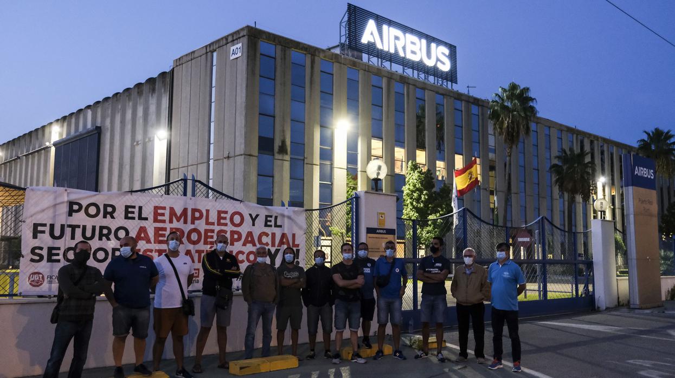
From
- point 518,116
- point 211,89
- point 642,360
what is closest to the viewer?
point 642,360

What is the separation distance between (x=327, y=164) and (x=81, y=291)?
3161 centimetres

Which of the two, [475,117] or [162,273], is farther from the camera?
[475,117]

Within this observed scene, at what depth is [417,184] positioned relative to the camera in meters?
37.0

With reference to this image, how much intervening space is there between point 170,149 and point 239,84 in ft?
25.6

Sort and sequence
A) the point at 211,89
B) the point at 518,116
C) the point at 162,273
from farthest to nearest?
the point at 518,116 → the point at 211,89 → the point at 162,273

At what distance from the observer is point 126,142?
4375 cm

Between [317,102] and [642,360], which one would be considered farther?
[317,102]

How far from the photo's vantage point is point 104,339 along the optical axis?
8836mm

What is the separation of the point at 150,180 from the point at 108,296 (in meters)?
34.5

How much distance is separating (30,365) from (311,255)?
5685 mm

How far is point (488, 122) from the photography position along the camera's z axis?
51281mm

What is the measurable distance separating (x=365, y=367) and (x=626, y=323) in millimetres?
9242

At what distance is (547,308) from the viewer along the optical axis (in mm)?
16922

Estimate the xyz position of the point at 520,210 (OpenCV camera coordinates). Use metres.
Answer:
(16.76, 1.96, 53.16)

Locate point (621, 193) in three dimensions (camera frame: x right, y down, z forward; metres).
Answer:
(33.42, 0.48, 68.38)

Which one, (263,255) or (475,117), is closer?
(263,255)

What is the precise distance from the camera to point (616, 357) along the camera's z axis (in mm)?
9977

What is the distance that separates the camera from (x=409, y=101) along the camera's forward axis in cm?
4412

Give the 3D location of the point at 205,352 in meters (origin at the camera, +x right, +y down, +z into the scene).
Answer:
(-2.28, 2.83, 10.04)

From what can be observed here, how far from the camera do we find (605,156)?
2596 inches

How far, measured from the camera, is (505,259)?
9422 millimetres

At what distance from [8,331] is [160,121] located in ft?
109
